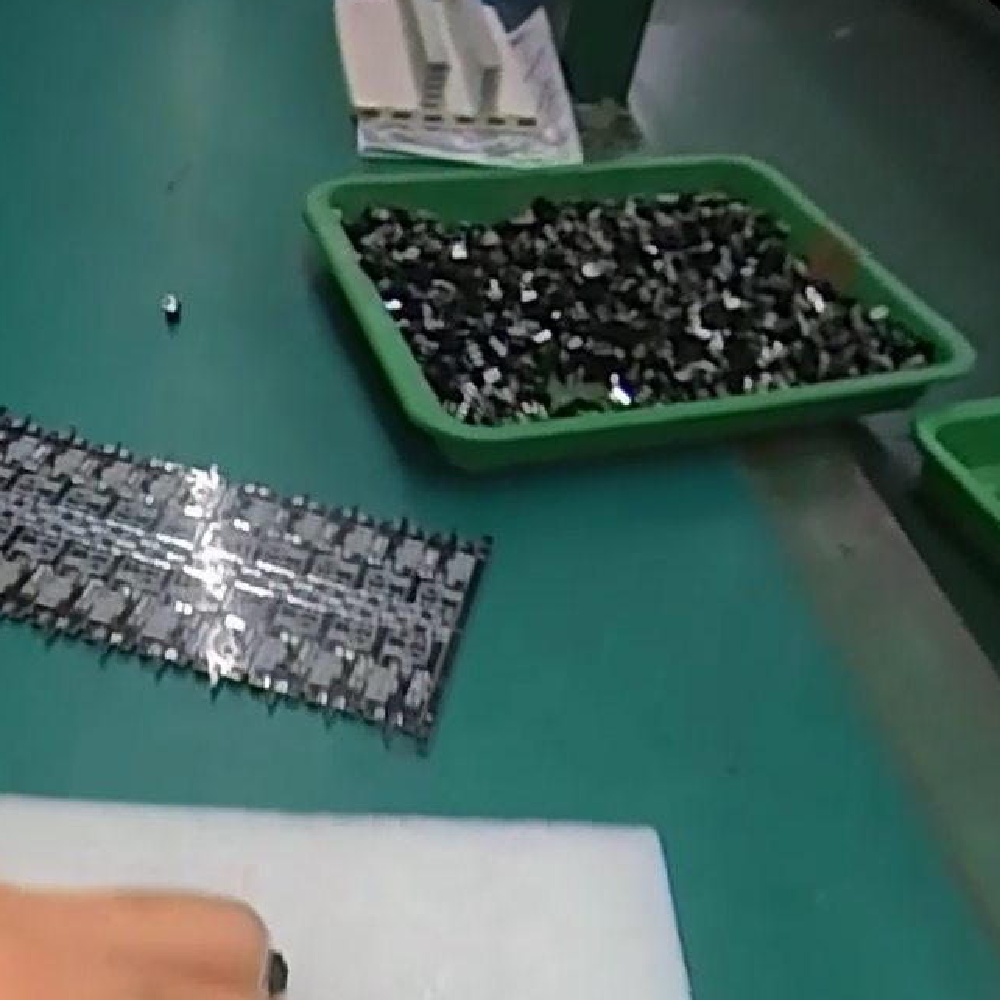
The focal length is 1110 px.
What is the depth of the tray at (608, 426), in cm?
42.7
